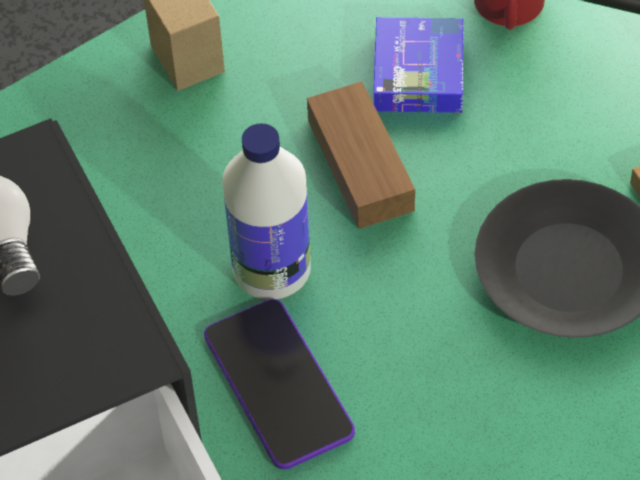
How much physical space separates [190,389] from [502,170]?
0.619 metres

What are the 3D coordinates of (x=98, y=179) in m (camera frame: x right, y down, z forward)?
(-0.197, -0.054, 1.802)

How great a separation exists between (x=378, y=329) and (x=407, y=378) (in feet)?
0.176

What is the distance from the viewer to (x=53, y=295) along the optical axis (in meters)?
1.263

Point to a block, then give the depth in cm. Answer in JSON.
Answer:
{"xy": [361, 155], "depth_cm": 176.8}

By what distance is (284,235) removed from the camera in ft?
5.419

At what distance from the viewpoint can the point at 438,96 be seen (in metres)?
1.814

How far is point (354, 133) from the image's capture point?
1782mm

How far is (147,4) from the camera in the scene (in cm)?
182.7

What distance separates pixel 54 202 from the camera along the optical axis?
1.303 metres

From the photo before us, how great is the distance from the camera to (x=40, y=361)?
123.6 centimetres

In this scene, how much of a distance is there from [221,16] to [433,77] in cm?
22.2

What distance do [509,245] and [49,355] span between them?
0.603 metres

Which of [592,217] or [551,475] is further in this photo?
[592,217]

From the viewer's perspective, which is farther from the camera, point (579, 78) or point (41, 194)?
point (579, 78)

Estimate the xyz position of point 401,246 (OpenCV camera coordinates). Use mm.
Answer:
(71, 6, 1752)

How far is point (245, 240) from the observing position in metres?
1.659

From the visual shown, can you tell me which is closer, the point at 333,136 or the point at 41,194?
the point at 41,194
